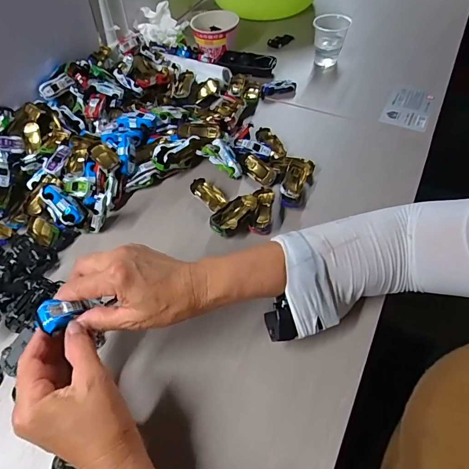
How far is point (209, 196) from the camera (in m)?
0.497
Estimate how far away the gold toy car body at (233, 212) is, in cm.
47.2
